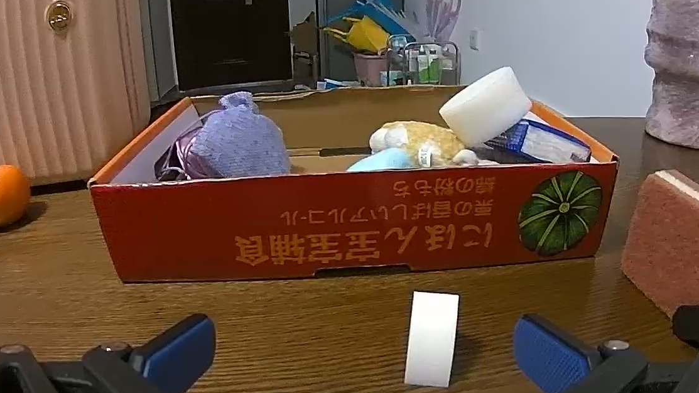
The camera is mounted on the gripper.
[request] From the camera's view, which way should the tissue pack not be slid if it is meant to get closer to the plush toy sideways: left or right?
[reply] right
[request] Would cropping away the right half of this picture keep the part of the pink suitcase seen at (22, 66) in view?
[reply] yes
[request] Which way do you tap the tissue pack, left or right in this view, to open the gap between it and the plush toy?
[reply] right
[request] Seen from the camera, is the motion right or left when the hand shifts sideways from where the purple pouch is to where the small white wedge sponge seen at (432, 338) is?
[reply] right
[request] First claim: the small white wedge sponge seen at (432, 338) is not nearer the camera than the plush toy. Second claim: the plush toy is not nearer the camera than the small white wedge sponge seen at (432, 338). Which is accurate, the first claim or the second claim?
[reply] the second claim
[request] If this photo were cut into a left photo and a right photo, which one, left or right, would the pink suitcase seen at (22, 66) mostly fit into?
[reply] left
